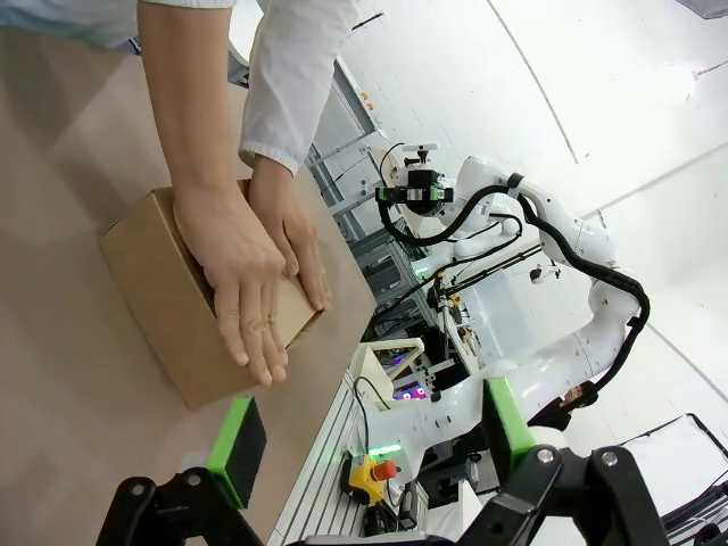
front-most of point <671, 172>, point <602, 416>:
point <602, 416>
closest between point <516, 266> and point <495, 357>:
point <495, 357>
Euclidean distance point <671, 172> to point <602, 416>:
9 feet
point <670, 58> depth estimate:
10 feet
